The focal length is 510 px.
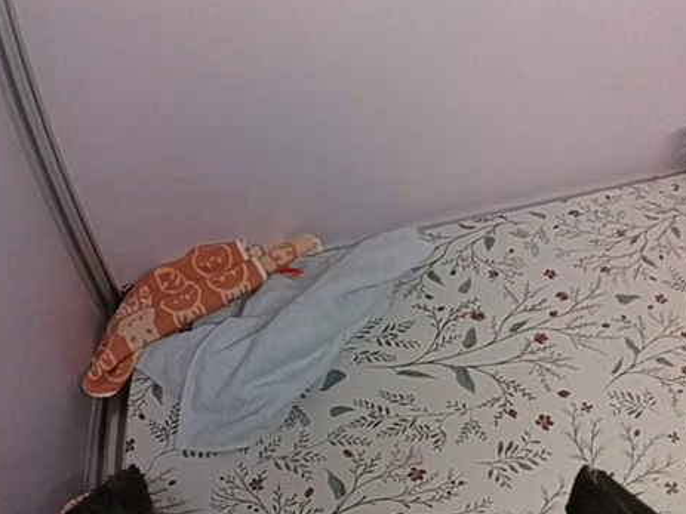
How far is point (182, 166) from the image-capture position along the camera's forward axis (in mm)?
575

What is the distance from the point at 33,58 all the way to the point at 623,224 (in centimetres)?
77.3

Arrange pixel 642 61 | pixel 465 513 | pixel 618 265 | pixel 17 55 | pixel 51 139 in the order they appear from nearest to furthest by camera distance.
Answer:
pixel 465 513
pixel 17 55
pixel 51 139
pixel 618 265
pixel 642 61

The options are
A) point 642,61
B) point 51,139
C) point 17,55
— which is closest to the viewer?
point 17,55

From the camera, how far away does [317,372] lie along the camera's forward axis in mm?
499

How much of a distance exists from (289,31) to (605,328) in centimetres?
47.1

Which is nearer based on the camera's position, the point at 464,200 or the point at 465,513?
the point at 465,513

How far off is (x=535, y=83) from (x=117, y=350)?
0.606 m

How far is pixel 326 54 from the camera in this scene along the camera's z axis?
53.4 cm

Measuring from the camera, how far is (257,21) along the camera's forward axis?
0.495 meters

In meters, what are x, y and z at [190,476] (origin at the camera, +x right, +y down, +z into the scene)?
(-0.140, 0.199, 0.418)

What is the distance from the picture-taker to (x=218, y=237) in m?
0.642

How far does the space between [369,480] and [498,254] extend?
33.7 cm

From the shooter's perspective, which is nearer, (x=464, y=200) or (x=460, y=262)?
(x=460, y=262)

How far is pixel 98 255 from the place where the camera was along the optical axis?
2.005 feet

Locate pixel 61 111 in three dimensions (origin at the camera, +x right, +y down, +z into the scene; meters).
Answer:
(-0.320, -0.163, 0.497)

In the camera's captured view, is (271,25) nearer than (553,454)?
No

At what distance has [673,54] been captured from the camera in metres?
0.613

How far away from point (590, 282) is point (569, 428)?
212mm

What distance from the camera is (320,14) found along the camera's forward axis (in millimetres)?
506

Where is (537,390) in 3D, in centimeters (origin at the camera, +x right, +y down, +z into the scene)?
(18.6, 12.9, 45.0)

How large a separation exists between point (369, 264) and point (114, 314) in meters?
0.324

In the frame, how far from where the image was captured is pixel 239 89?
536mm
